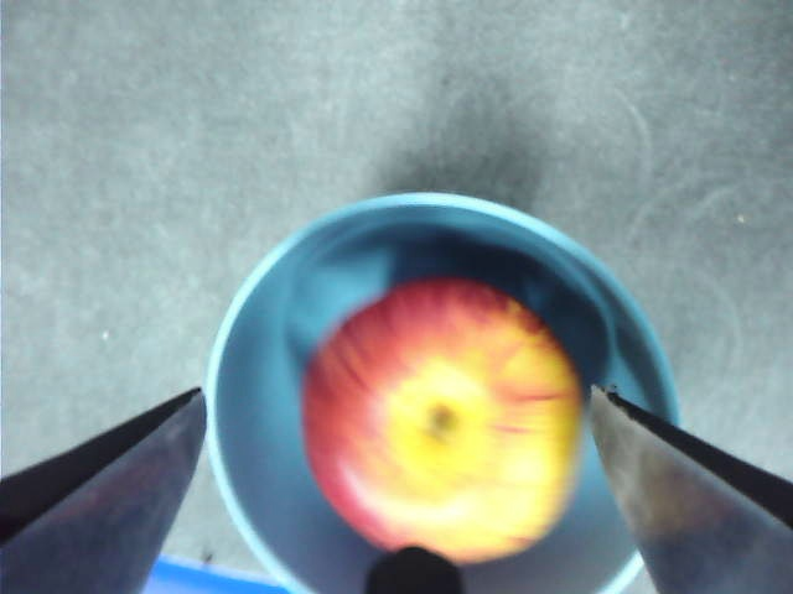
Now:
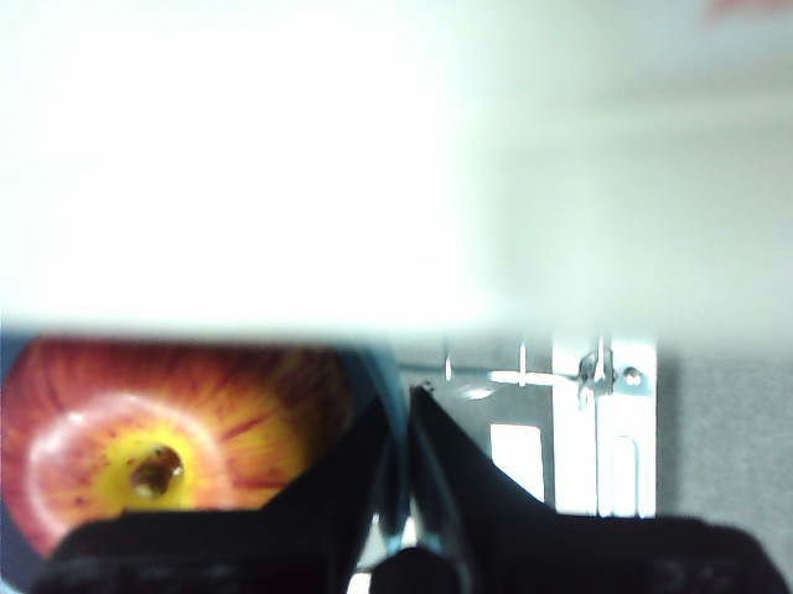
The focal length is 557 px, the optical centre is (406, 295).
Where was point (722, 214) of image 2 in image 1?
out of view
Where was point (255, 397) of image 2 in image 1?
moved
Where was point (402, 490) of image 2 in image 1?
on the gripper
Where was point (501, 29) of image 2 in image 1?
out of view
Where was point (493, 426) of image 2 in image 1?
out of view
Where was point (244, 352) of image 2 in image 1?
moved
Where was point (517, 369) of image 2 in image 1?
out of view
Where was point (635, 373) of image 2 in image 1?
out of view
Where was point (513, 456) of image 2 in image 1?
out of view
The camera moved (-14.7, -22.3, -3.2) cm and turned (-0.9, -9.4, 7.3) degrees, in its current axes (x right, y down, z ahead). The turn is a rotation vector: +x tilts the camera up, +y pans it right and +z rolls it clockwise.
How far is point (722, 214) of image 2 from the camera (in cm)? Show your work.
Match in image 1: out of view, so can't triangulate
Depth ≈ 20.4 cm
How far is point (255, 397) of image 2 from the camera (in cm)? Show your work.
Match in image 1: it moved, so can't triangulate
Depth ≈ 10.9 cm
